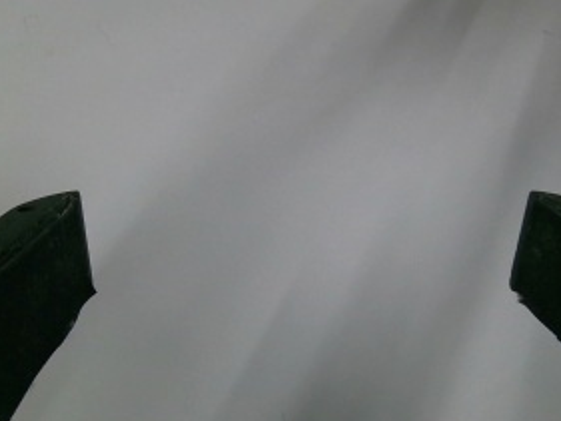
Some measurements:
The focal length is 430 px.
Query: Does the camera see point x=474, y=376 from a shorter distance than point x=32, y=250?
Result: No.
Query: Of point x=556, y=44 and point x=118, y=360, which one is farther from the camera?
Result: I'd go with point x=556, y=44.
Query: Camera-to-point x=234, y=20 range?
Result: I'd say 247 mm.
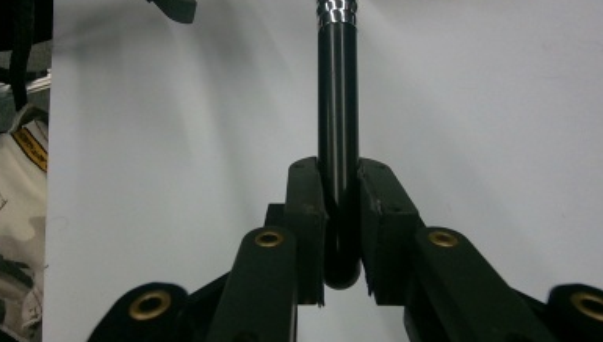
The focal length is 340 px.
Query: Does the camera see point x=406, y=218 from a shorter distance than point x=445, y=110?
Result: Yes.
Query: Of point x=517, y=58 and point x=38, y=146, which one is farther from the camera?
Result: I'd go with point x=38, y=146.
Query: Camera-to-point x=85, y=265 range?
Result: I'd say 188 mm.
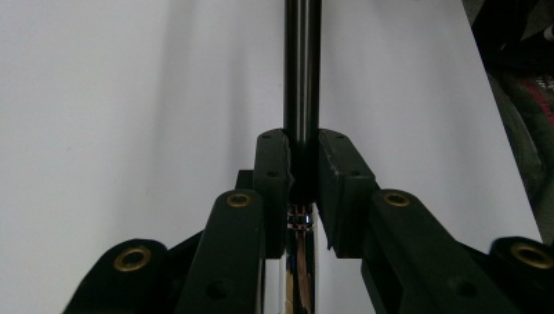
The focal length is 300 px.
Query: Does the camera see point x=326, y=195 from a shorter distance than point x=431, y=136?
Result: Yes.
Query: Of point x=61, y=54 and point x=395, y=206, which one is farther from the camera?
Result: I'd go with point x=61, y=54.
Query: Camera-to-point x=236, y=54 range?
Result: I'd say 207 mm.
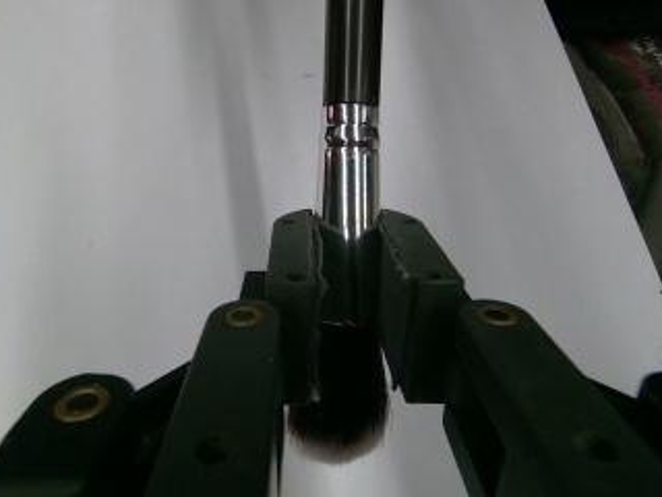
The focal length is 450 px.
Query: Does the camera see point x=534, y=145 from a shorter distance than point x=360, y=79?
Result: No.
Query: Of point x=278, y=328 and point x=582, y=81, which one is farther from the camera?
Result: I'd go with point x=582, y=81.
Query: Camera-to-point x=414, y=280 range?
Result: I'd say 75 mm.
